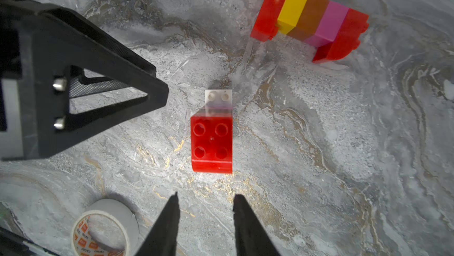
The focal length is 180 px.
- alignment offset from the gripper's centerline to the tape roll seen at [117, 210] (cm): left: 12.8, down: 14.2
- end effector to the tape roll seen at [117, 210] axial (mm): 94
